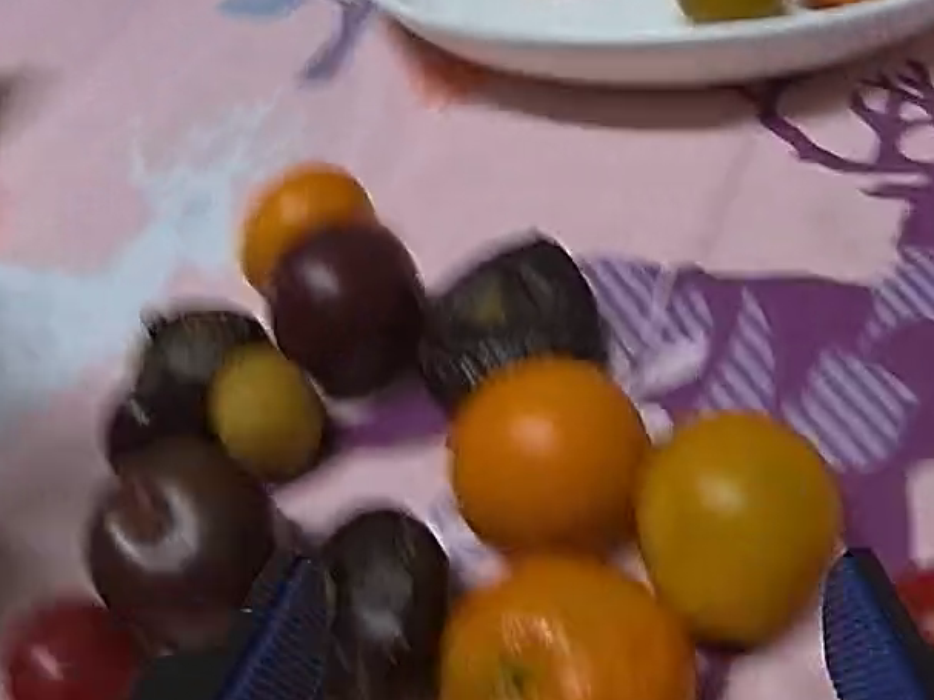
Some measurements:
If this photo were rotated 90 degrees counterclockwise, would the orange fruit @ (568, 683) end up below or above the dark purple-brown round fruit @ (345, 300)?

above

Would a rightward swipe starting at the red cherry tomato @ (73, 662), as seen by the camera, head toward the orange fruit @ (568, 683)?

yes

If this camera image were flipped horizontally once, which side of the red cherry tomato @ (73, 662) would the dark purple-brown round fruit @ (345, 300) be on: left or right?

left

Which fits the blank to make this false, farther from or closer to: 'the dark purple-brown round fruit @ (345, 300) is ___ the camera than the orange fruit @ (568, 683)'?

closer to

